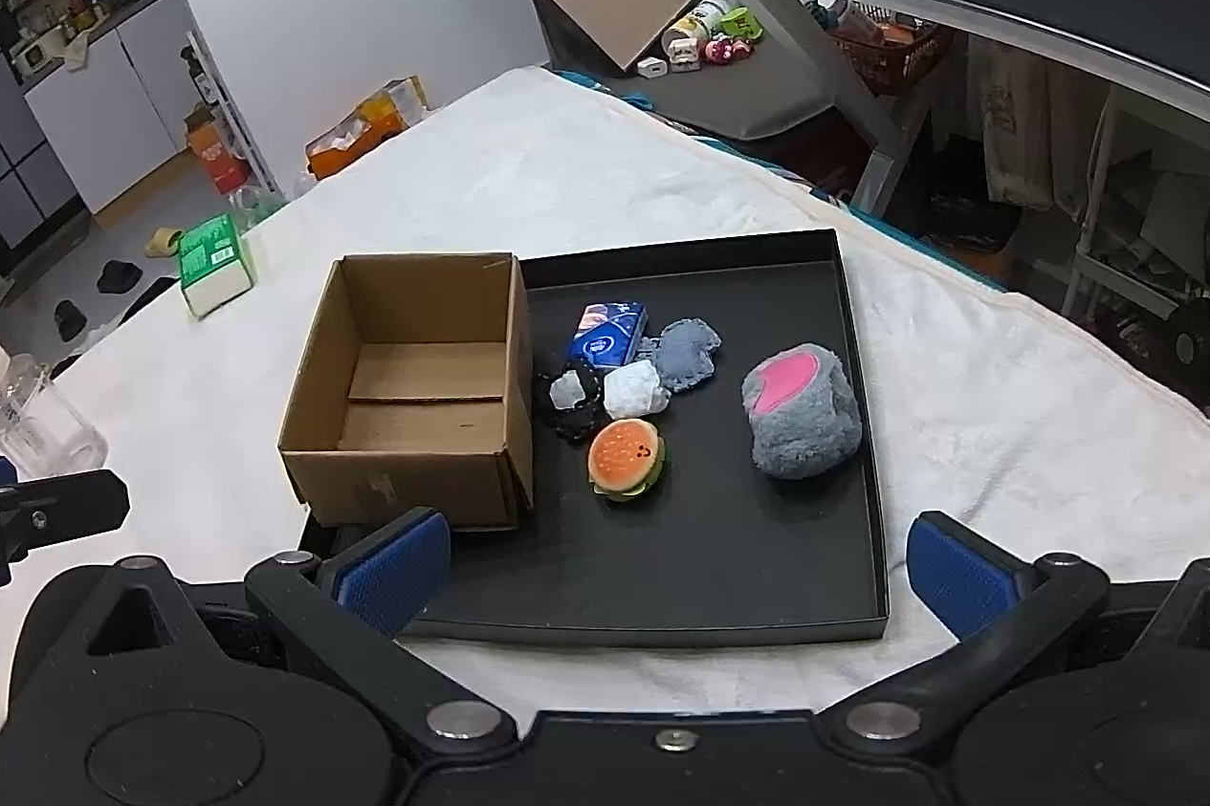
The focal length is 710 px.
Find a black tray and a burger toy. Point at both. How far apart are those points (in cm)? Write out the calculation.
Black tray: at (785, 549), depth ~ 40.4 cm
Burger toy: at (627, 459), depth ~ 43.7 cm
Gap across the image ~ 10.7 cm
Depth gap = 43.7 - 40.4 = 3.3 cm
Total distance = sqrt(gap across the image**2 + depth gap**2) = sqrt(10.7**2 + 3.3**2) = 11.2 cm
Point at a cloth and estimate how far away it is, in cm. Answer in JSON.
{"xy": [1041, 402], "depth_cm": 42.5}
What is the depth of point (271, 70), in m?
1.430
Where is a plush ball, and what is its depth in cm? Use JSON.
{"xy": [802, 416], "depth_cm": 39.2}
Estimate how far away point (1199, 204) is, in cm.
68.5
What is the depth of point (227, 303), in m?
0.741
